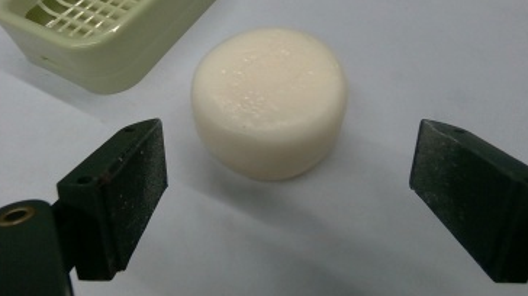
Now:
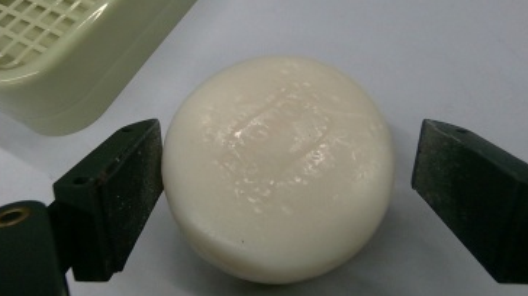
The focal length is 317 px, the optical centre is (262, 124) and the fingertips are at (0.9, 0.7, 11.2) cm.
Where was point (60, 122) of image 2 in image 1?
[110, 82]
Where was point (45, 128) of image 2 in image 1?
[99, 86]
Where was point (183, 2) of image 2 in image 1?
[202, 3]
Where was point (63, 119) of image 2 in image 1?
[113, 79]
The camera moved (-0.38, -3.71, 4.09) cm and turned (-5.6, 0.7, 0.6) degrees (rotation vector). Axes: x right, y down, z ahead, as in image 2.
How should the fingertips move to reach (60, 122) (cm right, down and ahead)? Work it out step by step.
In image 1: (110, 82)
Lens distortion: small
With the camera's turn undone = (110, 82) rotated by (5.6, -0.7, -0.6) degrees = (102, 51)
Disparity in y = 51 - 122 = -71 px
Pixels from centre = 51 - 124 = -73 px
Depth = (focal length · move down - pixels from centre · move ahead) / disparity = (317 · (-3.71) - (-73) · 4.09) / (-71) = (-1176.07 - (-298.57)) / (-71) = -877.5 / (-71) = 12.4 cm
Right of the camera = (x - centre x) · depth / focal length = (60 - 262) · 12.4 / 317 = -7.9 cm
Down from the camera = (y - centre y) · depth / focal length = (122 - 124) · 12.4 / 317 = -0.1 cm
Offset = (right, down, depth) - fingertips = (-7.9, -0.1, 12.4) - (0.9, 0.7, 11.2) = (-8.8, -0.8, 1.2) cm
Would closing now pinch that exact spot? no
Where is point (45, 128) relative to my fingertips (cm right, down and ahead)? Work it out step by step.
In image 1: (99, 86)
Lens distortion: small
With the camera's turn undone = (99, 86) rotated by (5.6, -0.7, -0.6) degrees = (91, 56)
Disparity in y = 56 - 128 = -72 px
Pixels from centre = 56 - 124 = -68 px
Depth = (focal length · move down - pixels from centre · move ahead) / disparity = (317 · (-3.71) - (-68) · 4.09) / (-72) = (-1176.07 - (-278.12)) / (-72) = -897.95 / (-72) = 12.5 cm
Right of the camera = (x - centre x) · depth / focal length = (45 - 262) · 12.5 / 317 = -8.6 cm
Down from the camera = (y - centre y) · depth / focal length = (128 - 124) · 12.5 / 317 = 0.2 cm
Offset = (right, down, depth) - fingertips = (-8.6, 0.2, 12.5) - (0.9, 0.7, 11.2) = (-9.5, -0.5, 1.3) cm
Would closing now pinch that exact spot? no
